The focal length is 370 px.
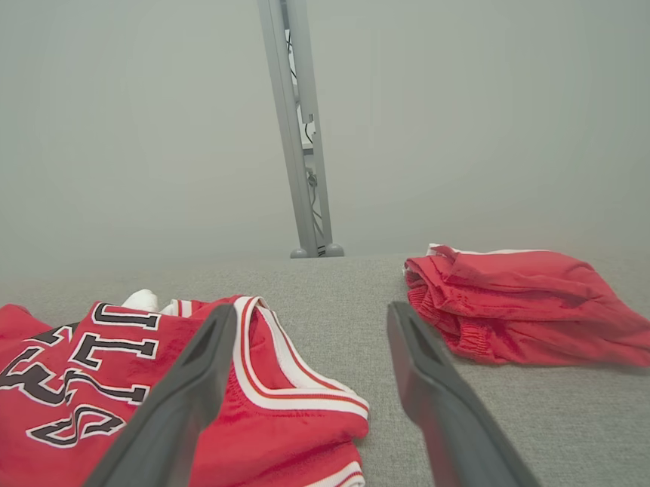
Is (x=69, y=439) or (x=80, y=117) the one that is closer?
(x=69, y=439)

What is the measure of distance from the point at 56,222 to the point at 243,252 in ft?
1.38

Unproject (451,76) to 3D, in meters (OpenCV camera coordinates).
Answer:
(0.214, -0.284, 0.645)

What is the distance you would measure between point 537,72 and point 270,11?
455 millimetres

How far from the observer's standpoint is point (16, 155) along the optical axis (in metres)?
0.73

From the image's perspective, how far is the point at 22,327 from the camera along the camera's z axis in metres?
0.32

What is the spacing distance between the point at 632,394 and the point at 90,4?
876 mm

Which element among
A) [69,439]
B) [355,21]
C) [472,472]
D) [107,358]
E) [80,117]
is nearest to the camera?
[472,472]

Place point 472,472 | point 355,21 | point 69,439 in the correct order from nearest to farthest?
1. point 472,472
2. point 69,439
3. point 355,21

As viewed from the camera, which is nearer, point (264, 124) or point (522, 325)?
point (522, 325)

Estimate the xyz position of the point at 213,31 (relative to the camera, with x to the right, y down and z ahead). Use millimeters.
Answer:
(-193, -369, 638)

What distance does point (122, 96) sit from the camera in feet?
2.24

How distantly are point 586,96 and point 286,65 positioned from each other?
508 mm

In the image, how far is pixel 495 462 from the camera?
0.06 meters

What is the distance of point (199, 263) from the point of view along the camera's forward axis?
826mm

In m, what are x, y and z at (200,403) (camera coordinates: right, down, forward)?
(-0.028, 0.036, 0.081)

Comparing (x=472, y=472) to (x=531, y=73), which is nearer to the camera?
(x=472, y=472)

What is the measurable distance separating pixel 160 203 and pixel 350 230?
404 millimetres

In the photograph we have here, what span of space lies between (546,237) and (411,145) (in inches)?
12.97

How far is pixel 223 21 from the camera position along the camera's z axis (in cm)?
63.1

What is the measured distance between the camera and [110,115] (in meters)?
0.70

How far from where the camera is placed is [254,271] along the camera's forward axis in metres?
0.46

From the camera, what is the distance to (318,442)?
0.21 meters
